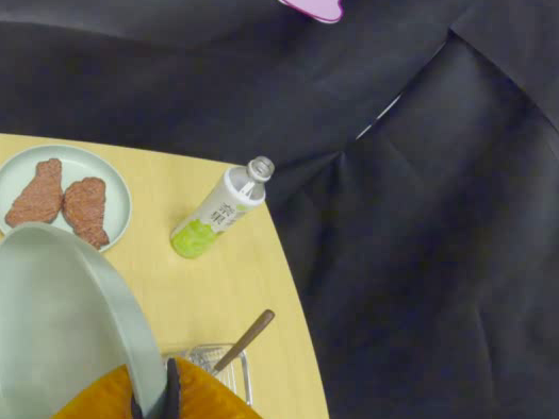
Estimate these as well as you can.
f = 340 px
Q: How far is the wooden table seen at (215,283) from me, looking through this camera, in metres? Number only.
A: 0.523
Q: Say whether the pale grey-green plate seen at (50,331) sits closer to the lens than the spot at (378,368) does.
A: Yes
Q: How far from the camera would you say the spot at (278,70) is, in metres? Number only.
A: 0.690
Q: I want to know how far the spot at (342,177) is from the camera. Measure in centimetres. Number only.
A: 102.7
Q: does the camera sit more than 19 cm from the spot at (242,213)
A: Yes
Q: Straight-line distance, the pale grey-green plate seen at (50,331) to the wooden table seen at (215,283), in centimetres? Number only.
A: 36.4
